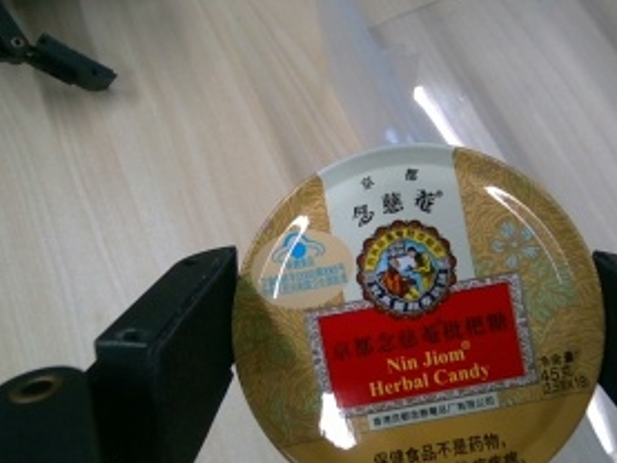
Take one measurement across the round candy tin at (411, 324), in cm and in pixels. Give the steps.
True size ≈ 6.0 cm
Opposite edges: (234, 324), (602, 324)
Size in pixels = 602 - 234 = 368 px
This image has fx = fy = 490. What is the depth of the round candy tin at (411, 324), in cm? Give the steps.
Distance = focal length * true size / size in pixels = 490 * 6.0 / 368 = 8.0 cm
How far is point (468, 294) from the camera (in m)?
0.078
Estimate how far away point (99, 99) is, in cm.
29.6
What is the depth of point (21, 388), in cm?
6.1
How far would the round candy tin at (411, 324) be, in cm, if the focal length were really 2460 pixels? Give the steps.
Distance = focal length * true size / size in pixels = 2460 * 6.0 / 368 = 40.1 cm
